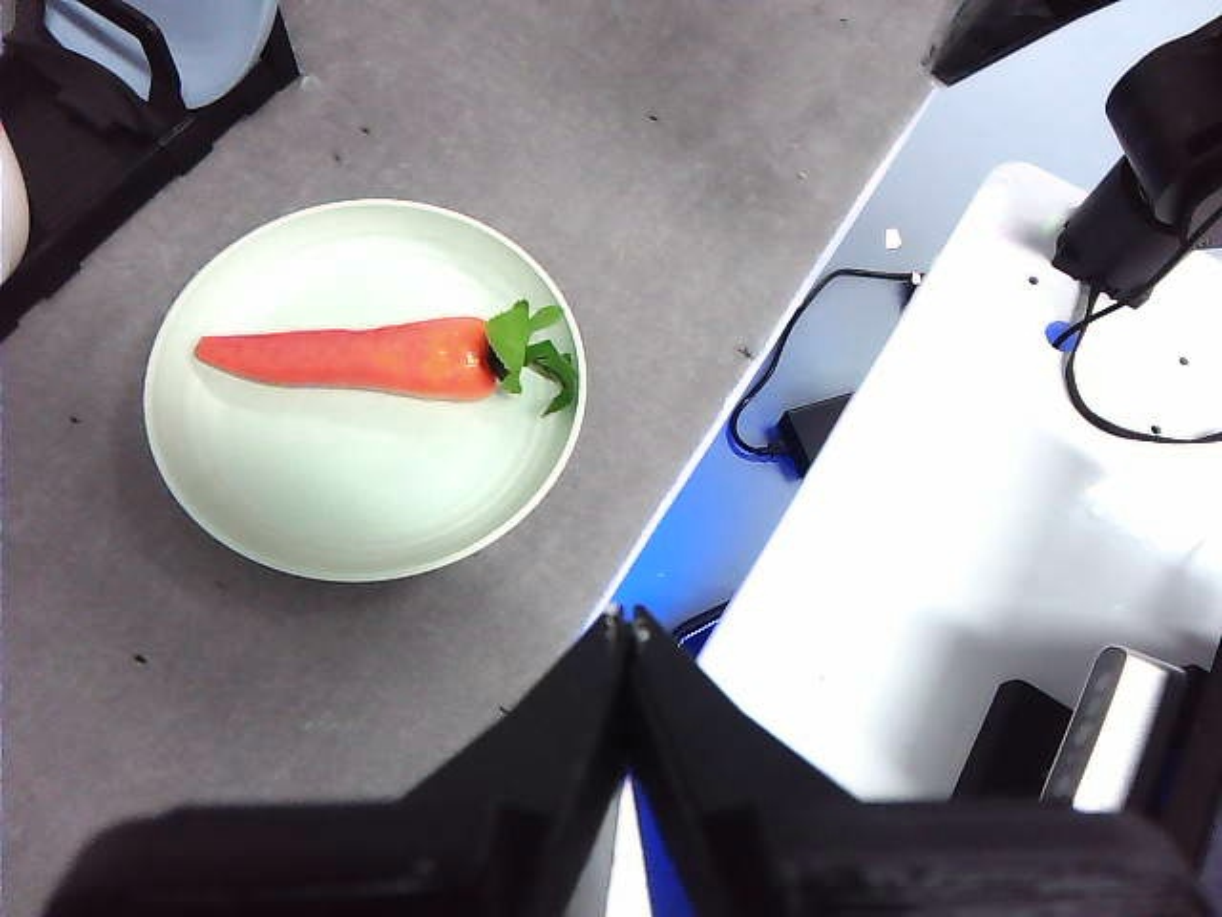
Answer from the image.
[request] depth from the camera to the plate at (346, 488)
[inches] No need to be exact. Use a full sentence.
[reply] The estimated depth of the plate at (346, 488) from the camera is 16 in.
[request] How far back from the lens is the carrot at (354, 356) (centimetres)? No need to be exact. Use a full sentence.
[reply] The carrot at (354, 356) appears at a camera distance of 40 cm.
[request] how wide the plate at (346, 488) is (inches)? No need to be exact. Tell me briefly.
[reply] The plate at (346, 488) is approximately 8 in in width.
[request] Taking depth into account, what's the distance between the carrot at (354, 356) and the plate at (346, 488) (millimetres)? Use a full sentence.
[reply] As the crow flies, the carrot at (354, 356) to the plate at (346, 488) is 62 mm.
